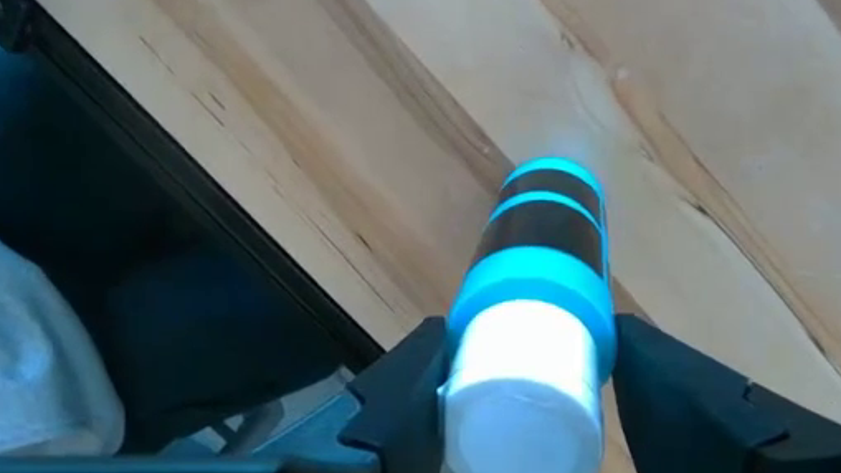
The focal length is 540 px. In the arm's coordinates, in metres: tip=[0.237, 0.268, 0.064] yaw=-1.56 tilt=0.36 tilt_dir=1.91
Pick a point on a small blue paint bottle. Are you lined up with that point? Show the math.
Small blue paint bottle: at (529, 334)
Where the gripper would land: (537, 334)
Offset right in the image ~ 0.003 m
Offset up in the image ~ 0.013 m
Image right, in the arm's axes = (cos(yaw), sin(yaw)) = (cos(-1.56), sin(-1.56)) = (0.011, -1.000)
Image up, in the arm's axes = (-sin(yaw), cos(yaw)) = (1.000, 0.011)
Move = offset right * image right + offset up * image up = 0.003 * (0.011, -1.000) + 0.013 * (1.000, 0.011) = (0.013, -0.003) m
New position = tip + move = (0.237, 0.268) + (0.013, -0.003) = (0.250, 0.265) m
Distance to move = sqrt(0.013**2 + (-0.003)**2) = 0.013 m
Lined up (within 0.02 m)? 0.013 < 0.02, so yes
